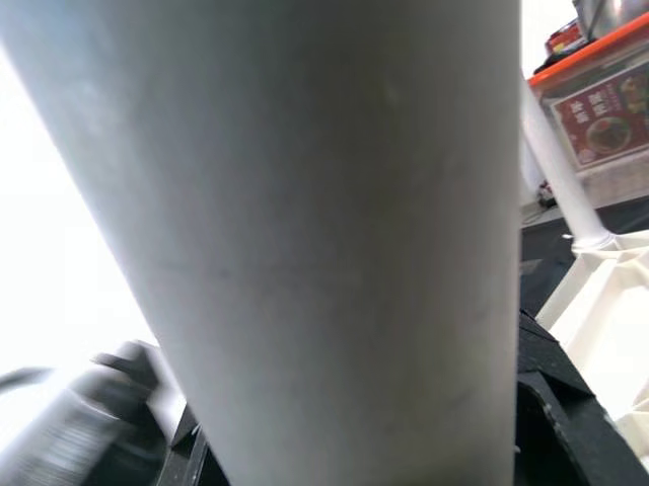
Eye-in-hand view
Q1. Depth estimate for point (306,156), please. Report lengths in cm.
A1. 4.6 centimeters, roughly.

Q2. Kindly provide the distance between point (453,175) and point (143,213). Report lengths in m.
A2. approx 0.040 meters

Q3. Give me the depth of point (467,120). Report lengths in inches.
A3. It's 2.0 inches away.

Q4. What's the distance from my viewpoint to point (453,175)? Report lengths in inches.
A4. It's about 2.0 inches away.

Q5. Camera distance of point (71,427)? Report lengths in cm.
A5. Looks like 10.9 centimeters.

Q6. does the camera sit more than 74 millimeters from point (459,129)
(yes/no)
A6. no

